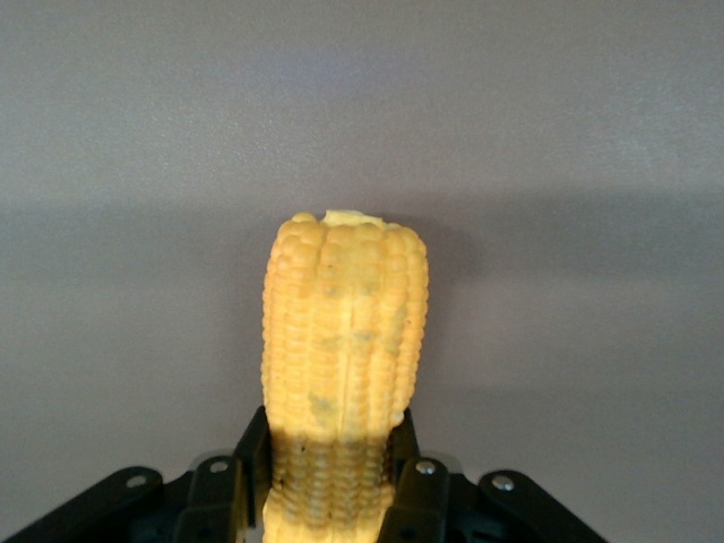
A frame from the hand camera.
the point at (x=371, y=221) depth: 0.135 m
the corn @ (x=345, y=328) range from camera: 0.120 m
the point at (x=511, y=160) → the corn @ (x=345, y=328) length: 0.085 m
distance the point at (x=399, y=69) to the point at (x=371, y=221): 0.056 m
